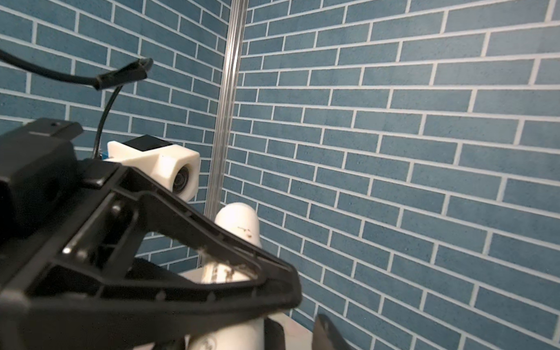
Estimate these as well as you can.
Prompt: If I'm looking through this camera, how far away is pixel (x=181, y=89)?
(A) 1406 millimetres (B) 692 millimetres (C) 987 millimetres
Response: (B) 692 millimetres

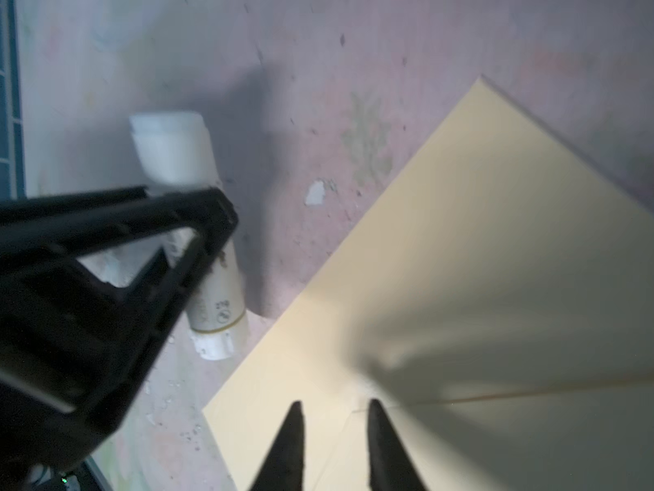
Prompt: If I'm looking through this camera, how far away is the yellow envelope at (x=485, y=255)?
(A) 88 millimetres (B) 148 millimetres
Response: (A) 88 millimetres

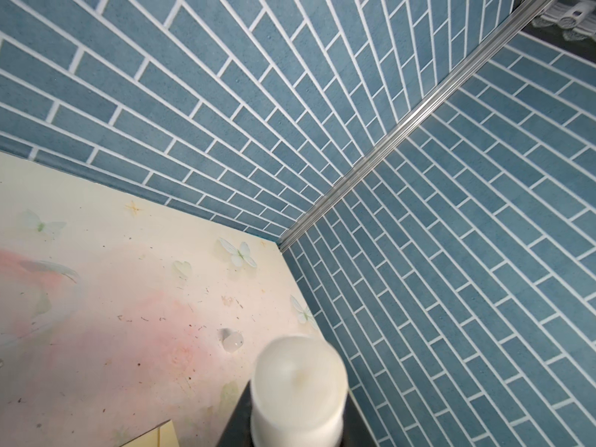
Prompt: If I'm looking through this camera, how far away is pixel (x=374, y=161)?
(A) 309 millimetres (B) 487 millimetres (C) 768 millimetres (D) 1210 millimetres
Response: (C) 768 millimetres

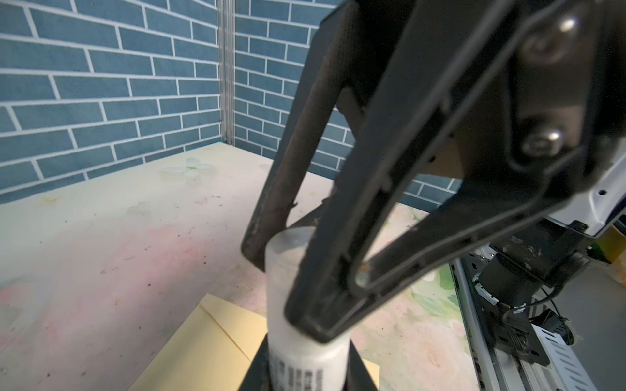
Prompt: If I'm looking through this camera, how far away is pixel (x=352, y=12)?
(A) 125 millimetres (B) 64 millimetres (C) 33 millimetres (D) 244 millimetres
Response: (B) 64 millimetres

